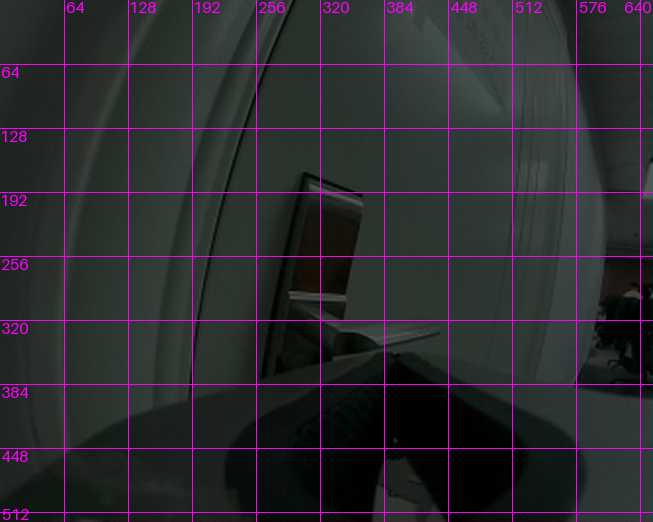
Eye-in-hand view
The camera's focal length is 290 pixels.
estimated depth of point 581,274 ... 1396 mm
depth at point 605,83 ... 1129 mm
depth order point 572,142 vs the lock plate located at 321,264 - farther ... Point 572,142
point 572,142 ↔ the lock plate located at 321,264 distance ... 1259 mm
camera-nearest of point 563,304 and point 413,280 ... Point 413,280
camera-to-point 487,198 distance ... 457 mm
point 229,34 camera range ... 172 mm
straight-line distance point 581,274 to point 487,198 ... 1563 mm
